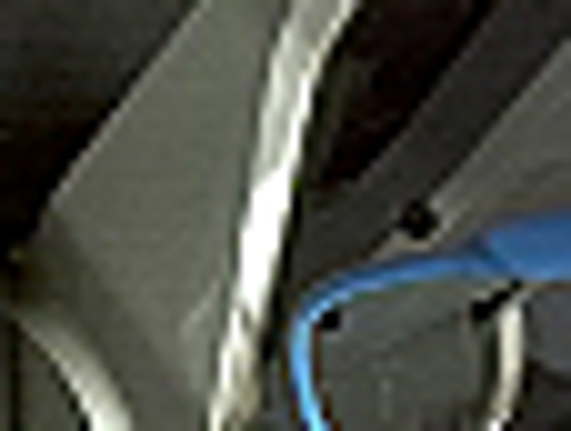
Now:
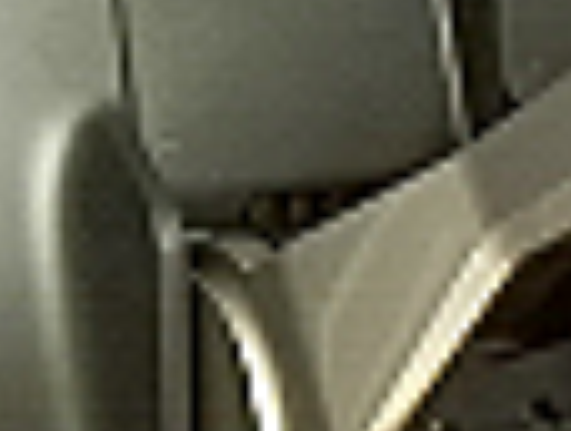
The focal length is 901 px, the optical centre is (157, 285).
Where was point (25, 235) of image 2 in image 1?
out of view
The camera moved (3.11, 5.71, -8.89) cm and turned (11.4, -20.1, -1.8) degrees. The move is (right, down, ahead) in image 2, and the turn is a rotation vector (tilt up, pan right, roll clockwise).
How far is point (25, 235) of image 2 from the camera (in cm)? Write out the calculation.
Match in image 1: out of view, so can't triangulate
Depth by eye ≈ 33.6 cm
